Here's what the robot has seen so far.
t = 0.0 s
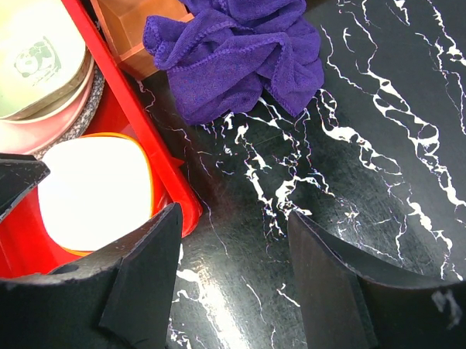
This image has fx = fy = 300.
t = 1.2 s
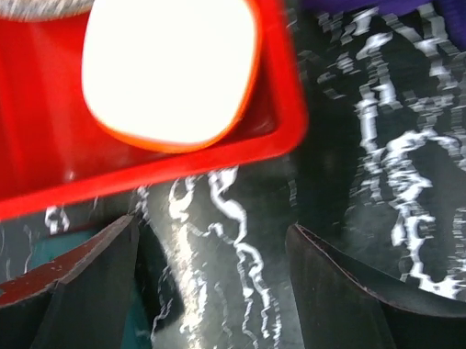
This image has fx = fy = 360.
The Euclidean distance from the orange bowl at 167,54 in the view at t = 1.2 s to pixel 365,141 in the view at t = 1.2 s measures 16cm.
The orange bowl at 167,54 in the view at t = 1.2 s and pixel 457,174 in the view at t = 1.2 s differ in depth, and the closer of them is the orange bowl at 167,54 in the view at t = 1.2 s.
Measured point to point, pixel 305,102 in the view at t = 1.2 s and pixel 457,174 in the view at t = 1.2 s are 12cm apart.
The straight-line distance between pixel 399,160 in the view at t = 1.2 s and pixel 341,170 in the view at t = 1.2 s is 4cm.
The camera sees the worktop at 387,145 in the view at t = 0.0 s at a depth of 29cm.
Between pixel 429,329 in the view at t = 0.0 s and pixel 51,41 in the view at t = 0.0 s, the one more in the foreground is pixel 429,329 in the view at t = 0.0 s.
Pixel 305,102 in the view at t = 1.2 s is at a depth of 29cm.
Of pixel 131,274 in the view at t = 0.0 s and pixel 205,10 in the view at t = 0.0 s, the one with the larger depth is pixel 205,10 in the view at t = 0.0 s.
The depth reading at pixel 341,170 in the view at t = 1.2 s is 28cm.
